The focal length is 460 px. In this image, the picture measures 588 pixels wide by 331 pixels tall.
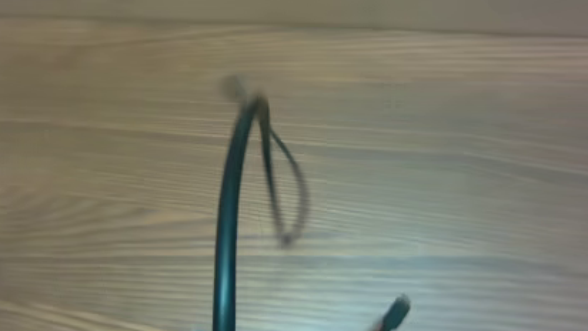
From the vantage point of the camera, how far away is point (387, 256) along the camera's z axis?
1.461ft

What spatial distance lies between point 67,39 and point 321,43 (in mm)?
335

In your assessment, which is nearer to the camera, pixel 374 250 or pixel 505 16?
pixel 374 250

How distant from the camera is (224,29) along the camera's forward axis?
0.582 m

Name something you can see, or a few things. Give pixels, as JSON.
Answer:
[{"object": "cable", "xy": [223, 221]}]

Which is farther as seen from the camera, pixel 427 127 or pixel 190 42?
pixel 190 42

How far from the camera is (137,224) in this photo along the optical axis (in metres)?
0.469

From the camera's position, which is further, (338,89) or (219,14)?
(219,14)

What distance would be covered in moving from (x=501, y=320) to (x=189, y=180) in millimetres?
322

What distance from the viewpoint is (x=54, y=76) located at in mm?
566

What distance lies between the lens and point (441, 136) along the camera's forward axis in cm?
49.9

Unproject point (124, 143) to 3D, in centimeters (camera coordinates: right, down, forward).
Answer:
(-19.5, -2.6, 51.5)

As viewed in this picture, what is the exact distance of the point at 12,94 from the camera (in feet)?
1.828

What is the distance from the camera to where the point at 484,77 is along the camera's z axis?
529 mm

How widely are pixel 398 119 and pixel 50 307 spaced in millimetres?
410

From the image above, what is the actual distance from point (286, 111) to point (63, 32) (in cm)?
33.4

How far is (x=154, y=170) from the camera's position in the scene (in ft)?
1.633

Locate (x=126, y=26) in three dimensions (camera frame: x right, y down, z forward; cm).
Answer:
(-22.1, -18.4, 59.5)
